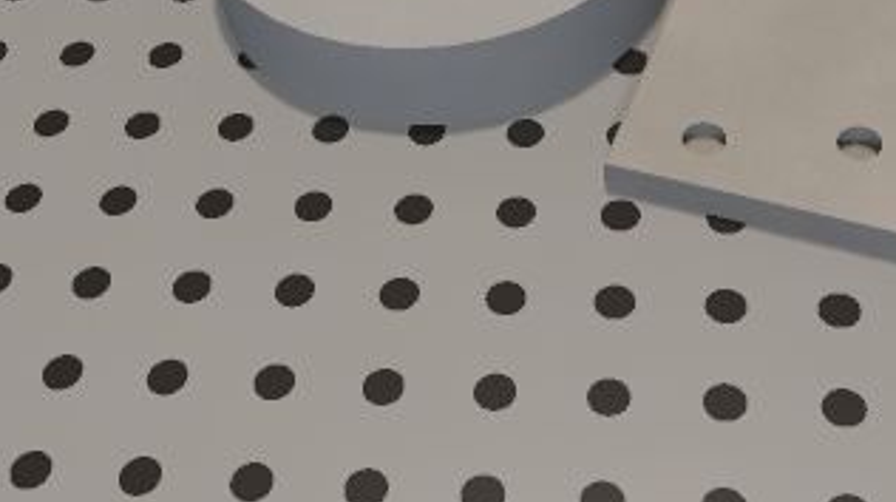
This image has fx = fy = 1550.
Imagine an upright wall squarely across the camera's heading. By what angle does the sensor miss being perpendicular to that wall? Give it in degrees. About 37°
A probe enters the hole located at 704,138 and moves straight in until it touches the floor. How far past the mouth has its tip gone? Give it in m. About 0.004 meters
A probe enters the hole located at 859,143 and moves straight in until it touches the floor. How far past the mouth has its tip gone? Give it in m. About 0.005 meters
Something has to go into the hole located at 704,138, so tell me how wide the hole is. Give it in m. About 0.009 meters
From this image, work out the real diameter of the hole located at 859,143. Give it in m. About 0.009 meters
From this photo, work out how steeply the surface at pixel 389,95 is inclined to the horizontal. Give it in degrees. About 90°
